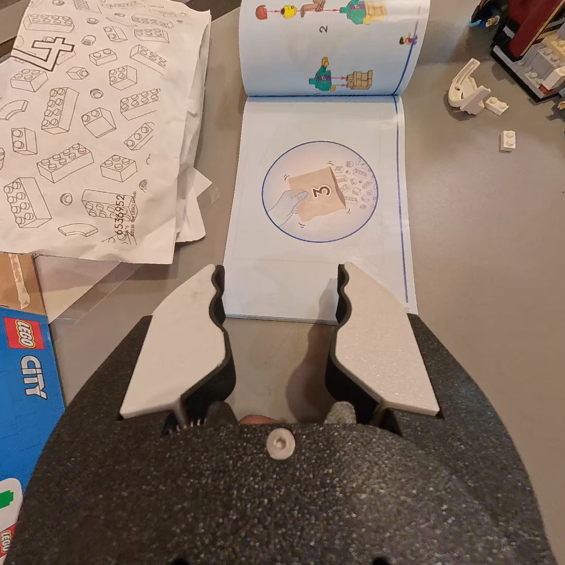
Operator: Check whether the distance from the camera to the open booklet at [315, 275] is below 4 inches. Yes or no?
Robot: no
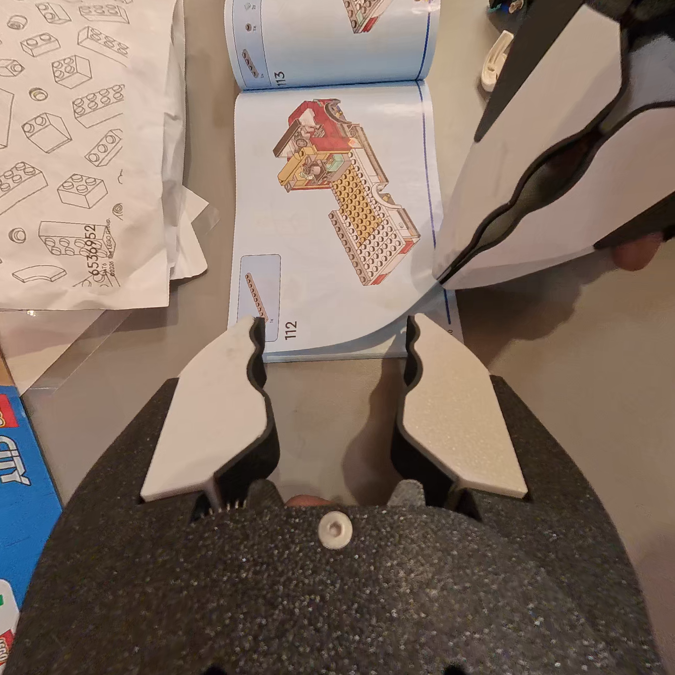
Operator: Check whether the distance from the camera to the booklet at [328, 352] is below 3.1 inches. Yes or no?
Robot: no
